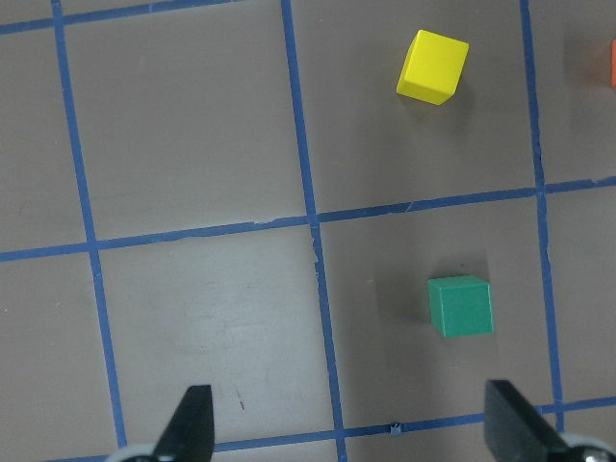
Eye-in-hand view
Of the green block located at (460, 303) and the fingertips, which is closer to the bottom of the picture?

the fingertips

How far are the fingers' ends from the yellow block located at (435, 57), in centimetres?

around 35.4 cm

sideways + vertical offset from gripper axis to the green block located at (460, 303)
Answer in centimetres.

right: 13.0 cm and down: 4.1 cm

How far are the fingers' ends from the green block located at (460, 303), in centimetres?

around 30.1 cm

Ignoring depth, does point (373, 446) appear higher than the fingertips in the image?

no

